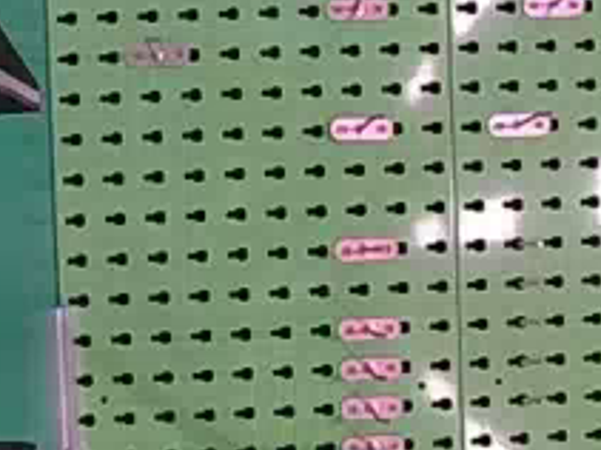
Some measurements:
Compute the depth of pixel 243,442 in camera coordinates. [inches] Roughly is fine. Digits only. 30
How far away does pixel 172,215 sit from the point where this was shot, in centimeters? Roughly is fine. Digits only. 77
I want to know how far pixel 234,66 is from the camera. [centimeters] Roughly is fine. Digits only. 78
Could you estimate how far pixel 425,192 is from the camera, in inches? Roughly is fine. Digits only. 31
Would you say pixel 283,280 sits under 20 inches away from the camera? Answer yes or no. no
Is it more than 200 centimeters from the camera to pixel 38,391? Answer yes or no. no
